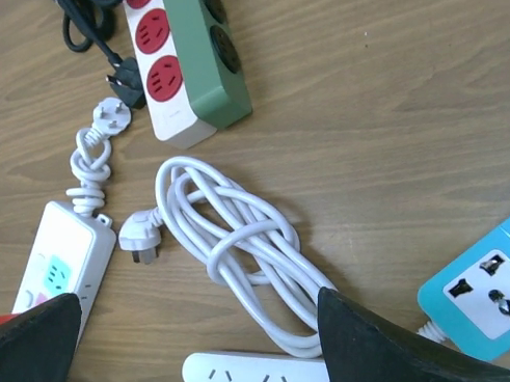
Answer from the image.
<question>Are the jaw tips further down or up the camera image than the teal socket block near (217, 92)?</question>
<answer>down</answer>
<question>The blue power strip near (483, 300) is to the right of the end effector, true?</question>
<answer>yes</answer>
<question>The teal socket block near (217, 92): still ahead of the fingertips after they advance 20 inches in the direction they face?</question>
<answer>no</answer>
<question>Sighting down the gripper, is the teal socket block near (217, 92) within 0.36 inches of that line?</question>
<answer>no</answer>
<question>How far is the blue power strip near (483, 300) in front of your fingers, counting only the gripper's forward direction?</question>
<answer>1.1 inches</answer>
